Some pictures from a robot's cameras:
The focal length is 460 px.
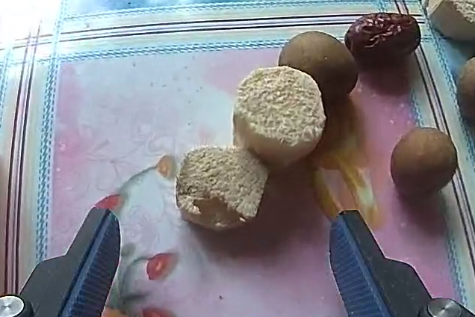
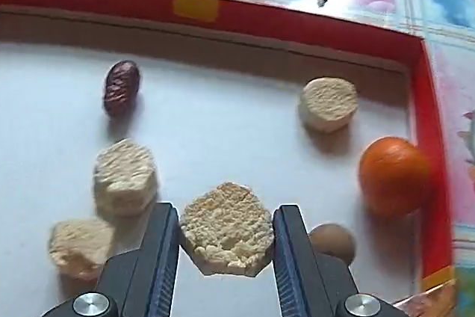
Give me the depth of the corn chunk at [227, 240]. 110 mm
